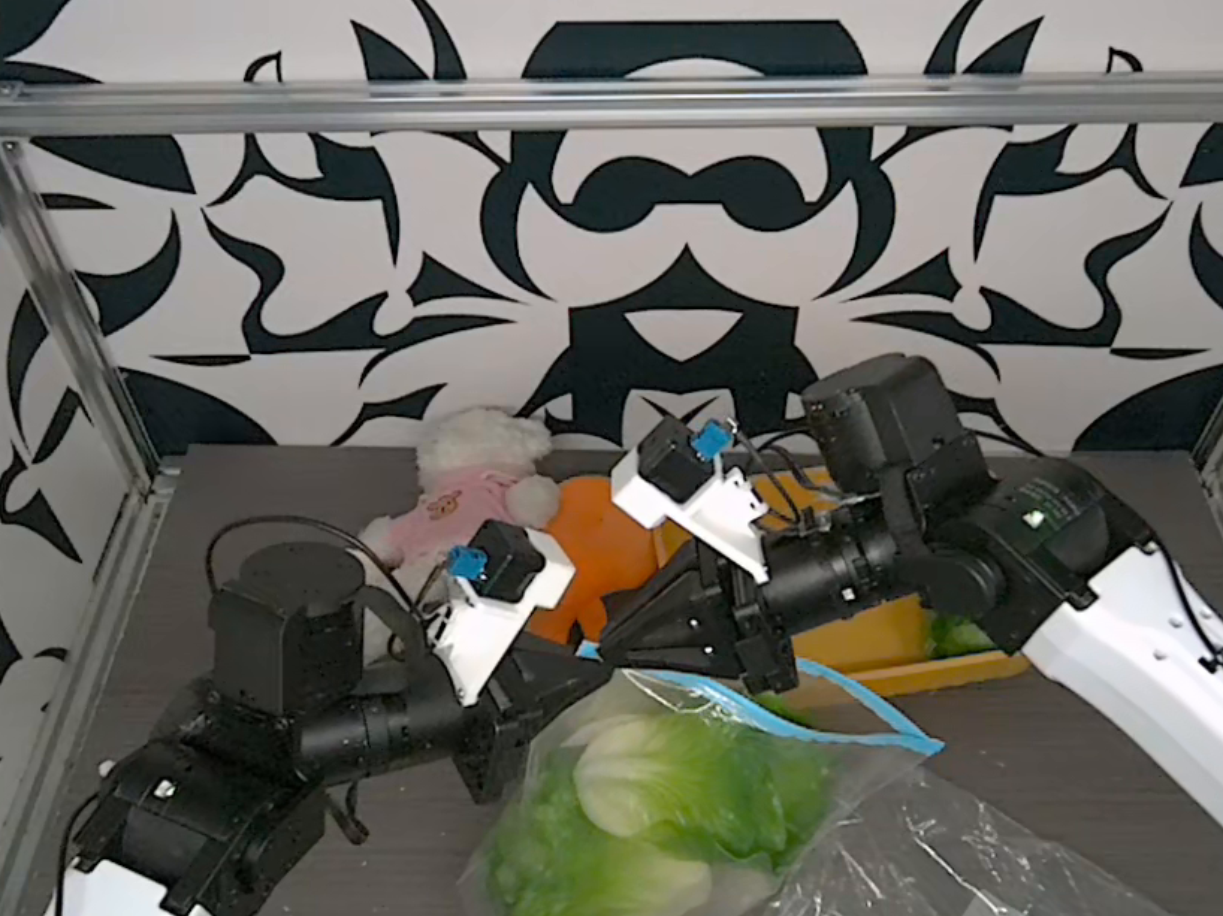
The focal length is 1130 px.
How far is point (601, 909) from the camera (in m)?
0.803
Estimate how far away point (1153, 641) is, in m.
0.485
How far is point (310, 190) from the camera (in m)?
1.023
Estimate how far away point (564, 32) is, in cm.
92.0
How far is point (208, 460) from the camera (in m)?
1.241
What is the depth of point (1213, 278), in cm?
111.8
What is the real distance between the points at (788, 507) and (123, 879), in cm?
34.7
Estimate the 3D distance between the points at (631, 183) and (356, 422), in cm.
41.1
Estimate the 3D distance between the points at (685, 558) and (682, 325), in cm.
58.8
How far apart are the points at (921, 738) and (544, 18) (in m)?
0.638
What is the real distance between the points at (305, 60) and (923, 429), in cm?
66.9
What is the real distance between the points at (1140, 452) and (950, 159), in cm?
46.1
